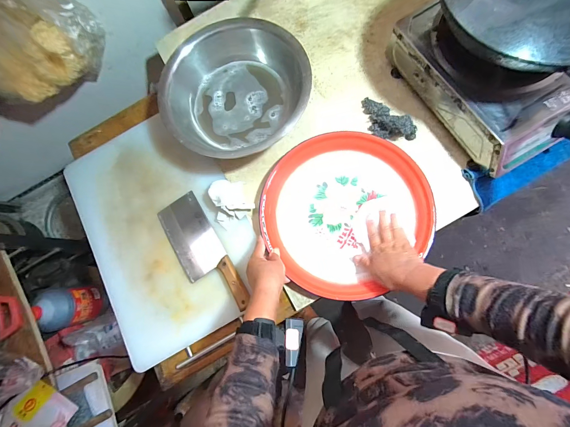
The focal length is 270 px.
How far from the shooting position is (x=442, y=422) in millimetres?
185

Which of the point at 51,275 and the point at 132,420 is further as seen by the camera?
the point at 51,275

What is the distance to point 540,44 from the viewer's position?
0.402m

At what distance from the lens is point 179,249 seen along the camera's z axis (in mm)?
619

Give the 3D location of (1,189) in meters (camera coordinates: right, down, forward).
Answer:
(-1.103, -0.093, 1.065)

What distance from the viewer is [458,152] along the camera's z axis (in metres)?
0.581

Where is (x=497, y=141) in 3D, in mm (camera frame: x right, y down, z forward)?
(375, -127, 483)

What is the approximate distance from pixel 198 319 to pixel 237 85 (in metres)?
0.554

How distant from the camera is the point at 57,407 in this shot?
70.2 centimetres

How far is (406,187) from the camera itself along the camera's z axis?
577 mm

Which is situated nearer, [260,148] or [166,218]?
[260,148]

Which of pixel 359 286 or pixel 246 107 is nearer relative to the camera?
pixel 359 286

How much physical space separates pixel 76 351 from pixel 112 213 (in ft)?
2.154

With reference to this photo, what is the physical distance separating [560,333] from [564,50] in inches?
15.68

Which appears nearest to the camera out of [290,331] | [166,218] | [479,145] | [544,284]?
[290,331]

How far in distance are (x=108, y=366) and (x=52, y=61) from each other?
983mm

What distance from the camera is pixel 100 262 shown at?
636 mm

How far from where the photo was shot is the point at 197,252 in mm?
608

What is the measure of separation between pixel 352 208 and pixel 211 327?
0.397m

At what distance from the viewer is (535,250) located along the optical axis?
4.066 ft

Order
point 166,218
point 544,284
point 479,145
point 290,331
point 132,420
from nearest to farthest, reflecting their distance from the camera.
point 290,331
point 479,145
point 166,218
point 132,420
point 544,284

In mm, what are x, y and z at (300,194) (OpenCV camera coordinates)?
(33, -42, 604)

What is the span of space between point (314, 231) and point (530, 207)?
1.264 meters
